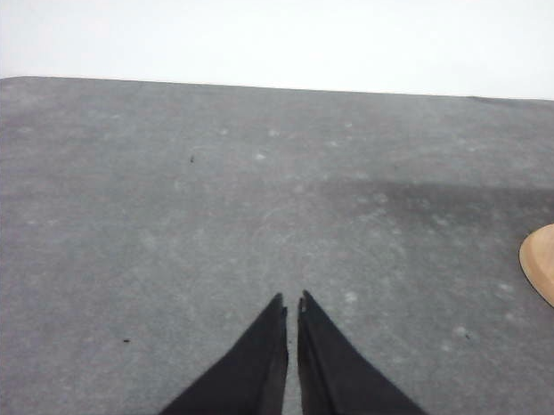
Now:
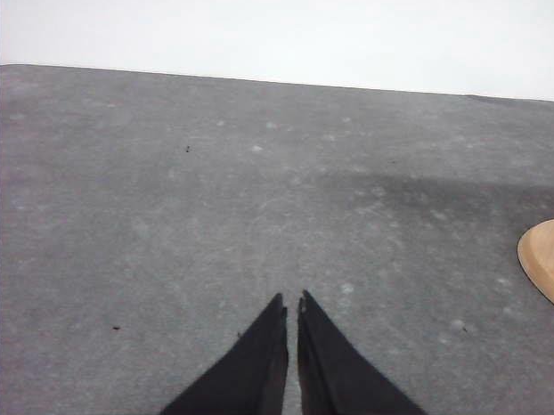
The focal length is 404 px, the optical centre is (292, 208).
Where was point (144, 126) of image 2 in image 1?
[149, 137]
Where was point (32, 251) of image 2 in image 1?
[43, 266]
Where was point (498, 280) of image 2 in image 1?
[500, 286]
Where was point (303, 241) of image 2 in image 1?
[307, 250]
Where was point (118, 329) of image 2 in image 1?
[128, 341]
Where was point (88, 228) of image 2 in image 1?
[97, 241]
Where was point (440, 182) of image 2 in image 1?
[442, 187]
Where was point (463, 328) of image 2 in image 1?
[466, 335]
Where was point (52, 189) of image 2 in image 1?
[61, 202]
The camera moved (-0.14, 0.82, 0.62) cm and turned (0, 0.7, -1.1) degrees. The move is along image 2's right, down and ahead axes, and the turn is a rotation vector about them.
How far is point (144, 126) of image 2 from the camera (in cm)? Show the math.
Same point in image 1: (149, 137)
Lens distortion: small
Without the rotation = (149, 137) rotated by (0, -0.7, 1.1) degrees = (145, 134)
Parallax in y = 134 - 126 = 8 px, too small to triangulate
Estimated depth ≈ 49.7 cm
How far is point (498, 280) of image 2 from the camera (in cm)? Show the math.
Same point in image 1: (500, 286)
Lens distortion: small
Without the rotation = (500, 286) rotated by (0, -0.7, 1.1) degrees = (492, 289)
Parallax in y = 289 - 280 = 9 px, too small to triangulate
Estimated depth ≈ 31.5 cm
